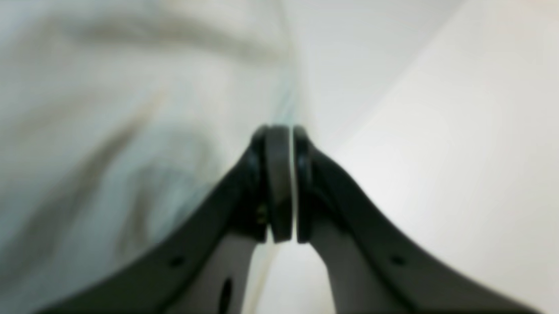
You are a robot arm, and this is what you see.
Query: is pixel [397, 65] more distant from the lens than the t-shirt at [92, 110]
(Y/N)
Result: Y
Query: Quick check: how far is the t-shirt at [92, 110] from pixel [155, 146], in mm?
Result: 37 mm
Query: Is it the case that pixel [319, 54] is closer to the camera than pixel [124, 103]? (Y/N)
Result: N
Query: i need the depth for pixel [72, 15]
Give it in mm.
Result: 154 mm
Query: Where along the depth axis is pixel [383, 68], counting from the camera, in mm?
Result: 205 mm
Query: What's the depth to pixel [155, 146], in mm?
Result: 159 mm
